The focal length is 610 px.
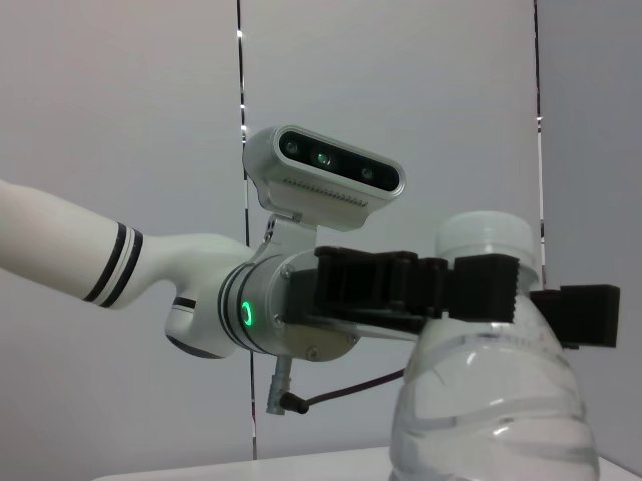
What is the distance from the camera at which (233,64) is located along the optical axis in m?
0.772

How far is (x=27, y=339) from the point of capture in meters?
0.730

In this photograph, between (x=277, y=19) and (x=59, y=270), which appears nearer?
(x=59, y=270)

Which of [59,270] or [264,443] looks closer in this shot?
[59,270]

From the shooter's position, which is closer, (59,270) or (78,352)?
(59,270)

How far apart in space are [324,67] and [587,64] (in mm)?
318

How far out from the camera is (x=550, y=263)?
0.818 meters

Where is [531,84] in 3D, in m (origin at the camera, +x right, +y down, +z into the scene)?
(0.277, -0.215, 0.835)

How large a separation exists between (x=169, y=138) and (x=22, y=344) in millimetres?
301

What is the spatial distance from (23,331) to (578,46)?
2.457 feet

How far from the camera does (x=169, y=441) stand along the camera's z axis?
0.756m

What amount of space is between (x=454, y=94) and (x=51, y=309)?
57.9 cm

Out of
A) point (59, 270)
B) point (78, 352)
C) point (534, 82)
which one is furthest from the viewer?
point (534, 82)

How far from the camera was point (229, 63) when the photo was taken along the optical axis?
771 mm

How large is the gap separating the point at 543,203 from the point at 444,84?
0.210 meters

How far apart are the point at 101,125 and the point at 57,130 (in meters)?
0.051

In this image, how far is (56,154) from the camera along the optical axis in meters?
0.734

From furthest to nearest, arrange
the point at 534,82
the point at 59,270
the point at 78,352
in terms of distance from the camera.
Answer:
the point at 534,82
the point at 78,352
the point at 59,270

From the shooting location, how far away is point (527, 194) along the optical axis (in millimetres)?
831

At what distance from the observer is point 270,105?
2.553 ft

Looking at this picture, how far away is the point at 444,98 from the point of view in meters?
0.814

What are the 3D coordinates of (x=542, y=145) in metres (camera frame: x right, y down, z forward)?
(0.290, -0.131, 0.828)

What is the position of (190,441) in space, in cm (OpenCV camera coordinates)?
(-17.1, 24.8, 76.0)
